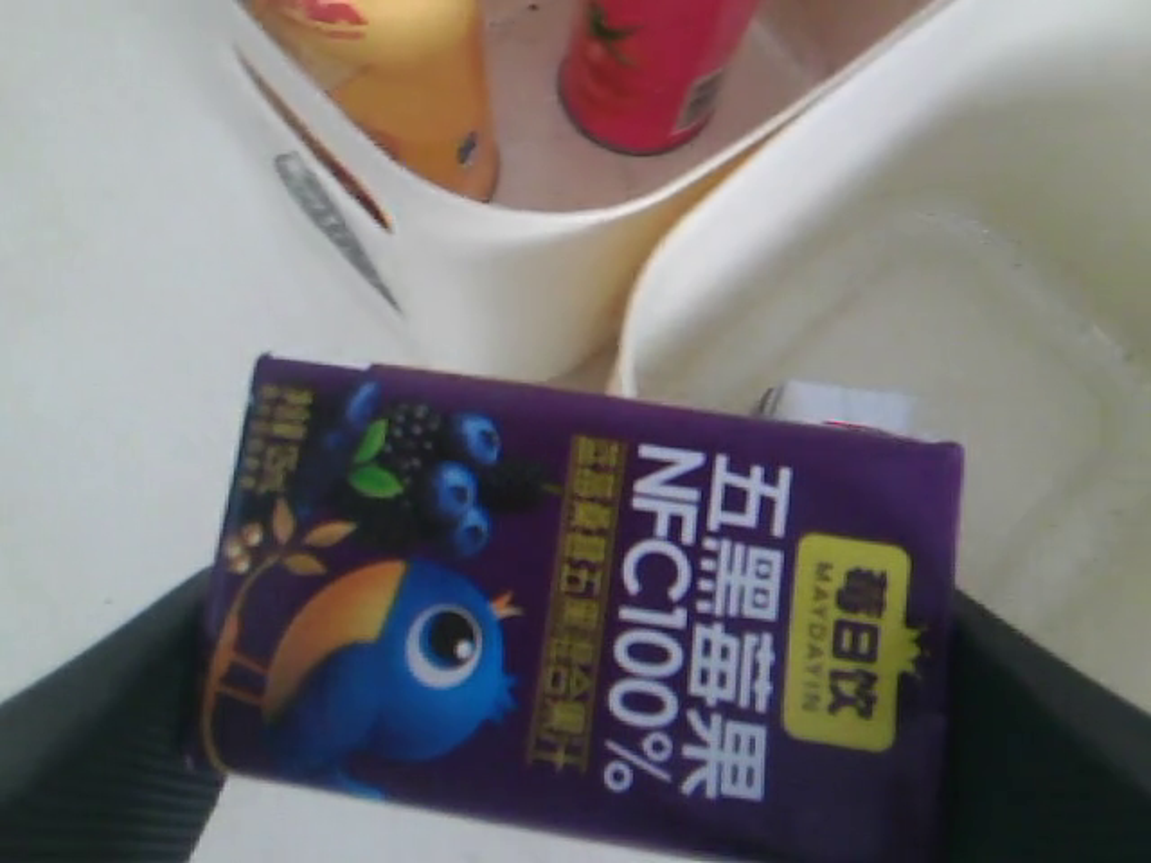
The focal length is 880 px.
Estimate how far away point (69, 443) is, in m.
0.315
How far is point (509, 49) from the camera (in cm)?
38.1
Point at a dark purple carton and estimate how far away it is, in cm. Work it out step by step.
Location: (585, 615)
Opposite edges: (215, 564), (944, 665)
Size in the image = sqrt((944 - 215)^2 + (665 - 564)^2) = 736 px
Actual size: about 7.2 cm
Depth = focal length * actual size / size in the image = 880 * 7.2 / 736 = 8.6 cm
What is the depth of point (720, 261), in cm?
24.9
